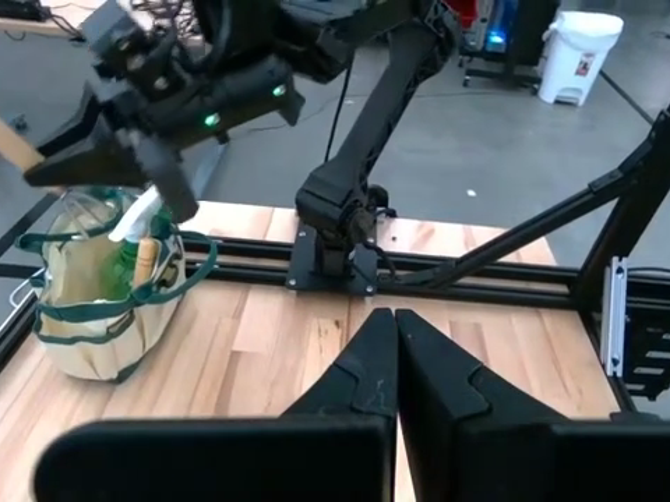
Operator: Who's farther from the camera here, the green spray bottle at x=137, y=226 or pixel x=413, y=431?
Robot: The green spray bottle at x=137, y=226.
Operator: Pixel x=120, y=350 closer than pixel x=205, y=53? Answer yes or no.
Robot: No.
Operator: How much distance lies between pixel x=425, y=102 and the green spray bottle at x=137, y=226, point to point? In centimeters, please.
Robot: 316.3 centimetres.
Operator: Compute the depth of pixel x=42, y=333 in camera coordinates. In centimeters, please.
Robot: 43.7 centimetres.
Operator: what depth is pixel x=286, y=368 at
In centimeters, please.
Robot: 54.4 centimetres.
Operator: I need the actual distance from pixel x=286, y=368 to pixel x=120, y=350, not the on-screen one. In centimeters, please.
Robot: 18.2 centimetres.
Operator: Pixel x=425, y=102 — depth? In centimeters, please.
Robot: 333.9 centimetres.
